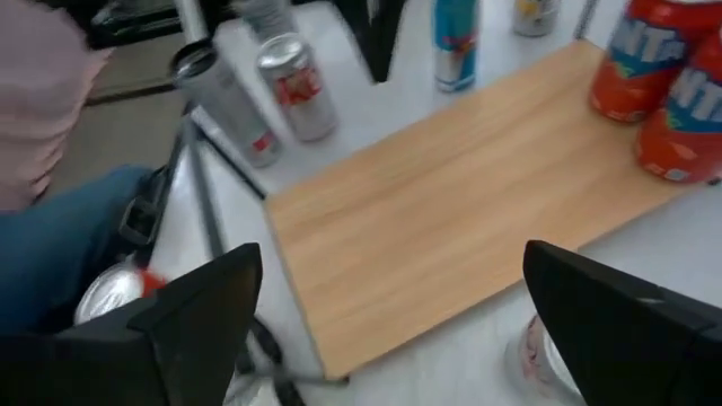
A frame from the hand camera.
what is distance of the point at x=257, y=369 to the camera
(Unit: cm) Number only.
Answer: 30.9
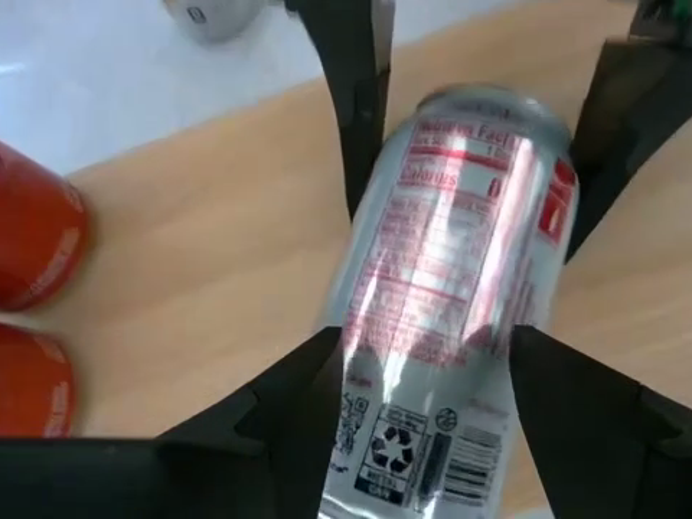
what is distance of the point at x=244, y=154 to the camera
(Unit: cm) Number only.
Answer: 20.6
